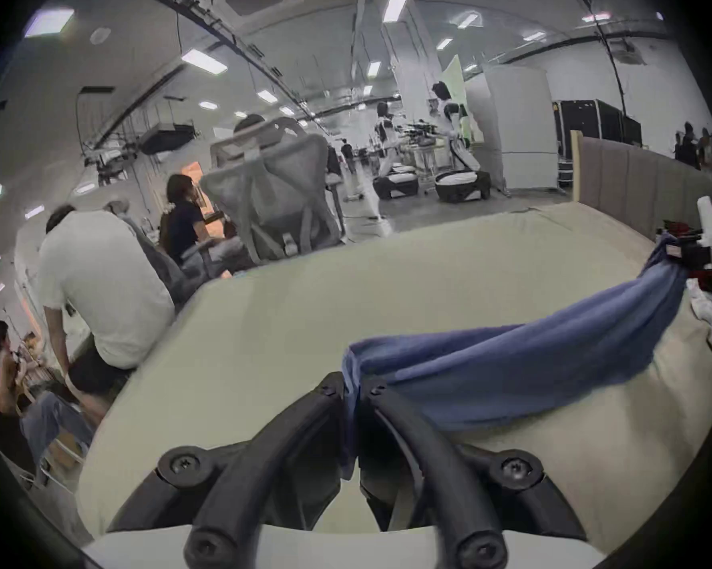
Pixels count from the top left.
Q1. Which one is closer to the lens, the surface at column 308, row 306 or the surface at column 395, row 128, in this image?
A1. The surface at column 308, row 306.

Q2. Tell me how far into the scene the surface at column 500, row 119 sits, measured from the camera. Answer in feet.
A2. Approximately 6.3 feet.

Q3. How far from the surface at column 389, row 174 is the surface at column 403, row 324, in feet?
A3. Approximately 11.0 feet.

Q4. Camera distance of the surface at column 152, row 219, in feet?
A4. Approximately 16.2 feet.

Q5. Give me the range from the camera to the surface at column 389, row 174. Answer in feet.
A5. Approximately 10.7 feet.

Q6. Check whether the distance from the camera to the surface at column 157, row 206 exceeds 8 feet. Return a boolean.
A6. True

